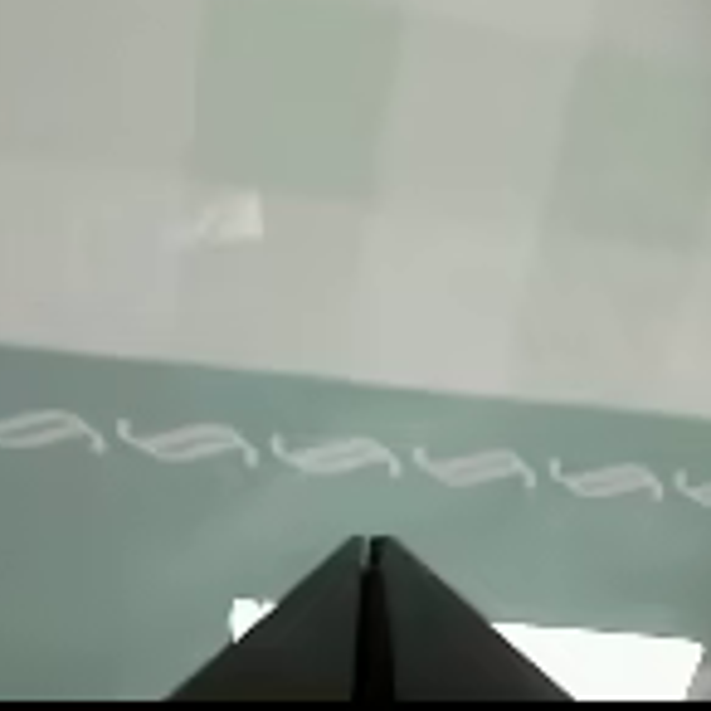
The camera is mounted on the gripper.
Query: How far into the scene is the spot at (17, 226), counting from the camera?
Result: Approx. 247 millimeters.
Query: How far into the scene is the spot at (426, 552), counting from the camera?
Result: Approx. 308 millimeters.
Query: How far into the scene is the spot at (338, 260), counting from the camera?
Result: Approx. 266 millimeters.
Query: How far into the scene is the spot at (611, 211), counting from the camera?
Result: Approx. 274 millimeters.
